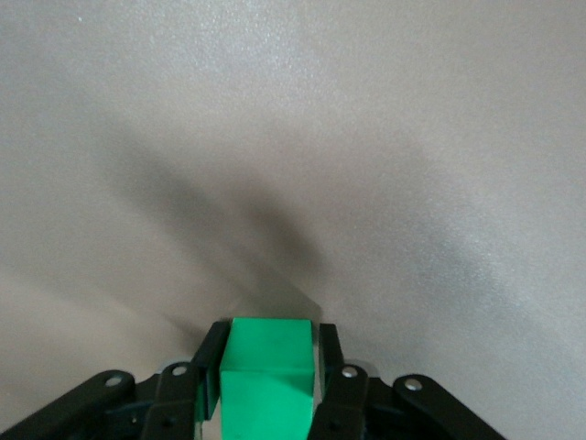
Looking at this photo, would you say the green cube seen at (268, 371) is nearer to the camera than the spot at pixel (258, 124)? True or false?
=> True.
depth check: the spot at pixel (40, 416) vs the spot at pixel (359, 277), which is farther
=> spot at pixel (359, 277)
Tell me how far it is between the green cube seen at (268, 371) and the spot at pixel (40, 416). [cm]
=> 6.1
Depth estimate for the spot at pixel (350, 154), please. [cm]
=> 13.7
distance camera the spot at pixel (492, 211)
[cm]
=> 14.1
